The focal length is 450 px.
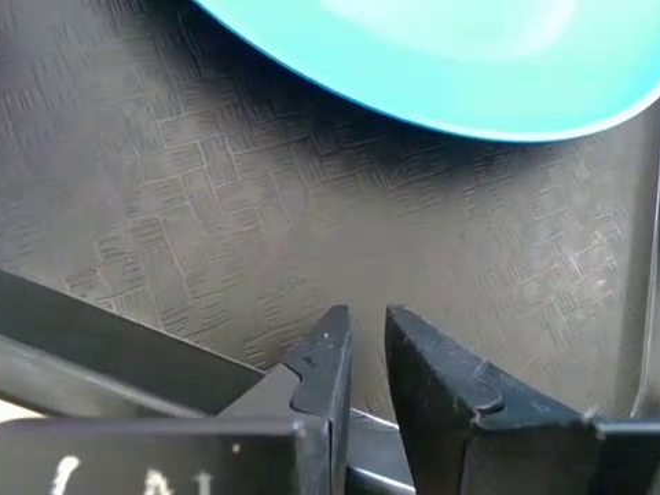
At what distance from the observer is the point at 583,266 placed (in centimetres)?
15.9

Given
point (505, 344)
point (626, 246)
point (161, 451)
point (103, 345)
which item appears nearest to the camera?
point (161, 451)

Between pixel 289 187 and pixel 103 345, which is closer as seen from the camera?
pixel 103 345

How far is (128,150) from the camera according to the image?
0.119 m

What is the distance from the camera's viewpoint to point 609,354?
15.1 centimetres

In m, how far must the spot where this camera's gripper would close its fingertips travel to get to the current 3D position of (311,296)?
0.021

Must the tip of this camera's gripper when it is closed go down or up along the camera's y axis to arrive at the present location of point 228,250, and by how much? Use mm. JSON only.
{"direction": "up", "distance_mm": 19}

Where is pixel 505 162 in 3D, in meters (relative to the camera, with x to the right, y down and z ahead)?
(0.063, -0.031, 0.161)

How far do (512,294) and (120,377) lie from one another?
120mm

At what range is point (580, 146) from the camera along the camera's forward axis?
0.175m

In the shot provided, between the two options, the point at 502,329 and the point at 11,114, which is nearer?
the point at 11,114

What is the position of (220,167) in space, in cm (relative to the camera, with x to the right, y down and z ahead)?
(-3.1, -2.3, 12.5)

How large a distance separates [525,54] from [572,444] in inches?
6.57

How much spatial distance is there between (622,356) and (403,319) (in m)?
0.105

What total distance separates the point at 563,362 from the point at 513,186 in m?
0.062

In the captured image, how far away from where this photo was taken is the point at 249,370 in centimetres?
10.7

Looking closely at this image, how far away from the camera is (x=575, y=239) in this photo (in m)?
0.161

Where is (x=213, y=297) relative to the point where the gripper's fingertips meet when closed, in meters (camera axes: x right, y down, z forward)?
(-0.038, -0.007, 0.003)

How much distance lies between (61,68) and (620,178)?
0.647ft

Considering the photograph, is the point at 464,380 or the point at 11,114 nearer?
the point at 464,380

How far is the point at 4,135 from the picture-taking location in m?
0.111

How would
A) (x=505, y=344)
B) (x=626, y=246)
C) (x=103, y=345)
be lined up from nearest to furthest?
(x=103, y=345) < (x=505, y=344) < (x=626, y=246)

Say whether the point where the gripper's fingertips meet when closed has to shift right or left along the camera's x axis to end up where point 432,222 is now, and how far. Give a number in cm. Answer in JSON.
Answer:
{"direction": "right", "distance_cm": 2.5}

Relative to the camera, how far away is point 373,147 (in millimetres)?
145

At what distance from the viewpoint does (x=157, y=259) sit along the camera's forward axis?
0.111 meters

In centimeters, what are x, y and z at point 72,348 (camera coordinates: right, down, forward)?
(-5.1, 2.0, 8.6)

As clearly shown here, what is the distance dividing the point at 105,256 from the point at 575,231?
6.09 inches
